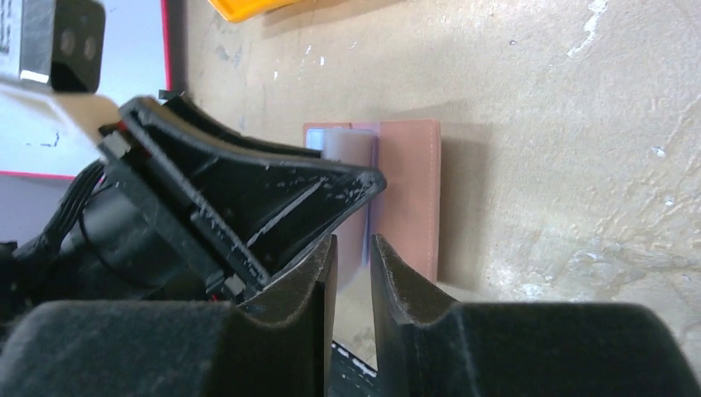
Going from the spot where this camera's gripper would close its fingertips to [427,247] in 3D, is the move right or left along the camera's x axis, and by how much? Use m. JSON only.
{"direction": "right", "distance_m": 0.041}

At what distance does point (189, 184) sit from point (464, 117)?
0.469ft

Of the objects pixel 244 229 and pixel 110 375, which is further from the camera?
pixel 244 229

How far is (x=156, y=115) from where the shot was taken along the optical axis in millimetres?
146

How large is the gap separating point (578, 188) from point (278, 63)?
270 mm

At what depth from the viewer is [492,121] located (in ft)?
0.607

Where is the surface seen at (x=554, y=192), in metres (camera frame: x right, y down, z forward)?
(0.092, -0.006, 0.166)

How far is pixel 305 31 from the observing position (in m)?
0.293

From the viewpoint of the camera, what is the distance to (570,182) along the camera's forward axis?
161 mm

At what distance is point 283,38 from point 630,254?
0.299m

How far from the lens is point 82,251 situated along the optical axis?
166mm

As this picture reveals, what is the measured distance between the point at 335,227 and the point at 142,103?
10.2cm

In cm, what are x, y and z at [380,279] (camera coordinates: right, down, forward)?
(0.6, 2.0, 9.7)

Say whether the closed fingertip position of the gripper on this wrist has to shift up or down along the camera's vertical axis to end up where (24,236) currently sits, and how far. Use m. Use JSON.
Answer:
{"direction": "down", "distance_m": 0.039}

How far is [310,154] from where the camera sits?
0.214 meters

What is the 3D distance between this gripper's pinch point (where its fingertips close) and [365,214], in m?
0.077

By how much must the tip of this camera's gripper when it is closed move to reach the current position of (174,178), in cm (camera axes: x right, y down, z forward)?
(-7.8, -2.7, 0.5)

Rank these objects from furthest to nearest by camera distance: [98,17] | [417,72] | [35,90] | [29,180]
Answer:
[29,180] > [417,72] > [98,17] > [35,90]

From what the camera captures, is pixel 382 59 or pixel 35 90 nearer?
pixel 35 90

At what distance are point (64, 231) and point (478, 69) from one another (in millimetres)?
219

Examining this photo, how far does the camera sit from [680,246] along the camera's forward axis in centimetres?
13.5

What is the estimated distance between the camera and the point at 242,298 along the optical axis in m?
0.170

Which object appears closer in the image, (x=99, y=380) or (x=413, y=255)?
(x=99, y=380)

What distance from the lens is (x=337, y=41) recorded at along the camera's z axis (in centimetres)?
26.6

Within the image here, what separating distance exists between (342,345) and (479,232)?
166 mm

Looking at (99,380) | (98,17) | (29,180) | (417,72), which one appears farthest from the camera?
(29,180)

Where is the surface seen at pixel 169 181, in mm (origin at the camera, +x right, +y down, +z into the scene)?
(-82, -10, 156)
